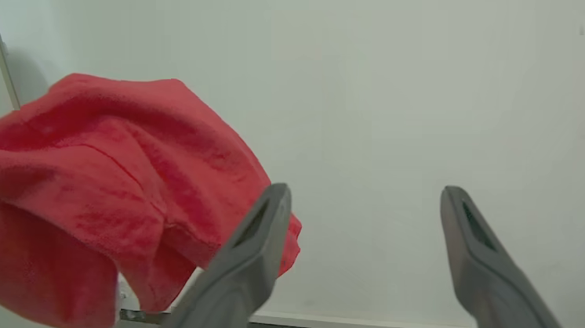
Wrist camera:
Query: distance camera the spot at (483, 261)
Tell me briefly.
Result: In camera coordinates, the spot at (483, 261) has a depth of 7.2 centimeters.
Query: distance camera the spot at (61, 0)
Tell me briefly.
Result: In camera coordinates, the spot at (61, 0) has a depth of 90.8 centimeters.
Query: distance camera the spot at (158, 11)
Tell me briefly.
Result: In camera coordinates, the spot at (158, 11) has a depth of 80.2 centimeters.
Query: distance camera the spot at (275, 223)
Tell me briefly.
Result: In camera coordinates, the spot at (275, 223) has a depth of 9.7 centimeters.
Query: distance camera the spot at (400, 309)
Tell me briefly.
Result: In camera coordinates, the spot at (400, 309) has a depth of 75.2 centimeters.
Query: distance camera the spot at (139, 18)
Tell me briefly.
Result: In camera coordinates, the spot at (139, 18) has a depth of 82.7 centimeters.
